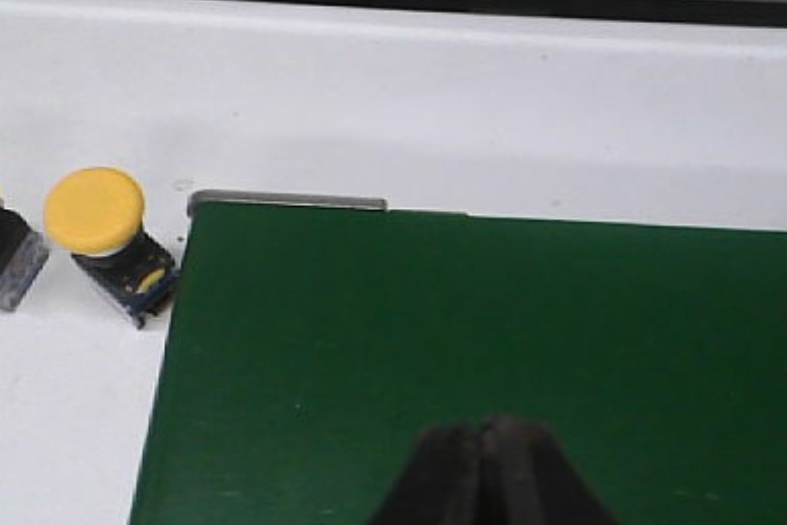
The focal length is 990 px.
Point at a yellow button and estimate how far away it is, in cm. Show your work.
Position in the image: (96, 204)
Endpoints: (45, 211), (143, 211)
Size in pixels = 143 − 45 = 98 px
Actual size ≈ 3.6 cm
Distance from the camera = focal length × actual size / size in pixels = 990 × 3.6 / 98 = 36.4 cm
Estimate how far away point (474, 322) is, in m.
0.377
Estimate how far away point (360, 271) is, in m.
0.385
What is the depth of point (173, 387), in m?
0.362
